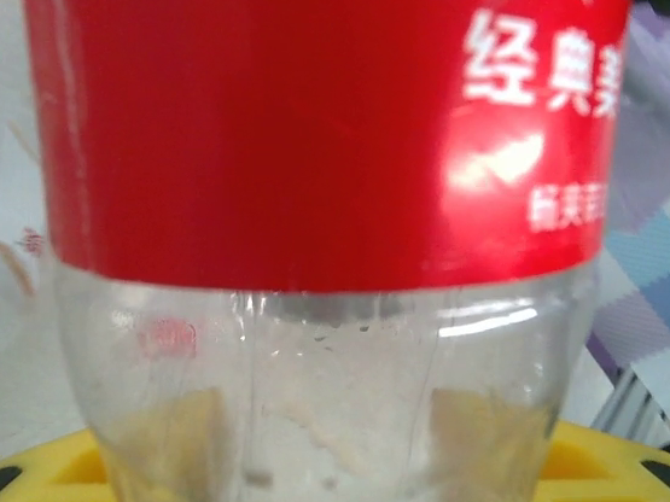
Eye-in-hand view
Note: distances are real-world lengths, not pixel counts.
The point at (54, 445) to the point at (67, 369), how far?
234 millimeters
Find the distance between the point at (54, 445) and the camera.
69 millimeters
What distance separates the point at (598, 392) from the camera?
611 millimeters
Where along the depth axis is the point at (621, 286), counting from the camera?
691 millimeters
In this picture, how far from the camera is the point at (599, 359)?
714 millimeters
Which is farther away in this picture, the point at (588, 400) or the point at (79, 465)?
The point at (588, 400)
Find the depth of the point at (67, 369).
269 millimeters
